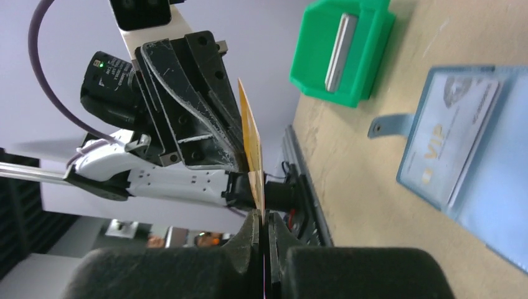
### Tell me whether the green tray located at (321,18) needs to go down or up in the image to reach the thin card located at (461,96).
down

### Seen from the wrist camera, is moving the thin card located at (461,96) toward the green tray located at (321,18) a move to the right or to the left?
left

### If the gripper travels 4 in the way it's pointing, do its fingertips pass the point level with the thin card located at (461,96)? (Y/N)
Y.

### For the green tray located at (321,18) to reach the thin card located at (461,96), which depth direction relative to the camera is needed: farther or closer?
closer

